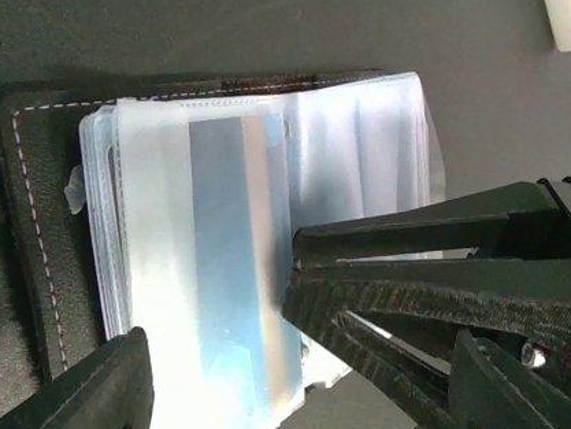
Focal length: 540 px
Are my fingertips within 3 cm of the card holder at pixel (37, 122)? No
